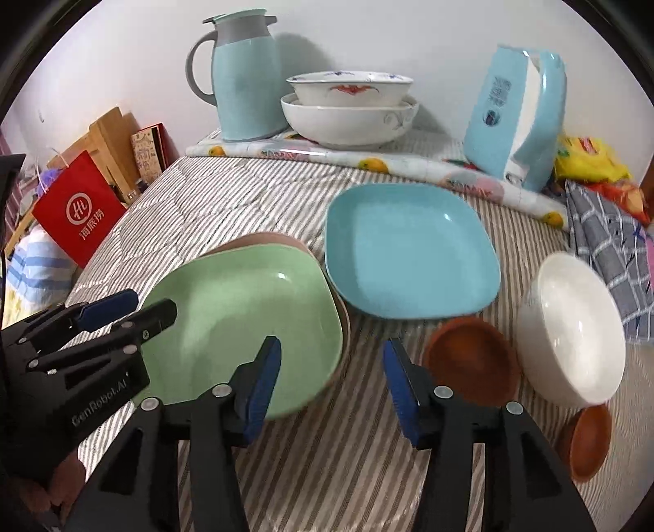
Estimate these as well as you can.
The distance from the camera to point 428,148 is three hundred twenty-seven millimetres.
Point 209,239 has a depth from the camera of two hundred forty-three millimetres.
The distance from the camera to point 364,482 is one hundred twenty millimetres.
